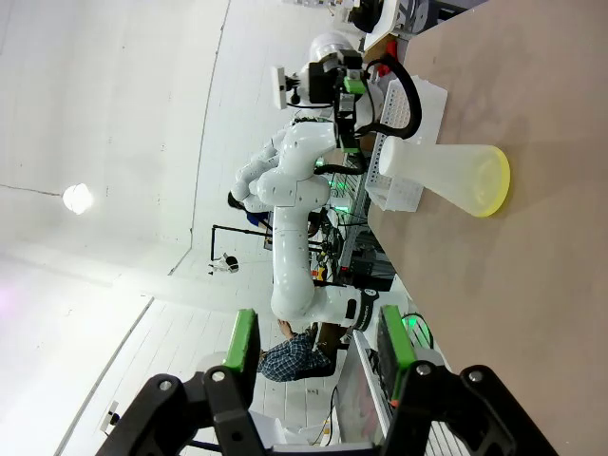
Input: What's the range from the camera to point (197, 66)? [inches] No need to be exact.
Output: It's about 150 inches away.
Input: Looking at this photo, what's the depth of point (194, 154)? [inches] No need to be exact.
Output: Close to 169 inches.
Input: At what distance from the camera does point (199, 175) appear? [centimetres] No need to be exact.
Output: Approximately 440 centimetres.
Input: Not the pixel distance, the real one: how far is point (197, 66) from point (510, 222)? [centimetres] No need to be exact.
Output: Looks like 432 centimetres.
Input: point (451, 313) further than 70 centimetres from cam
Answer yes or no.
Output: no
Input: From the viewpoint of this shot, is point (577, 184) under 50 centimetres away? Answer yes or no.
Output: yes
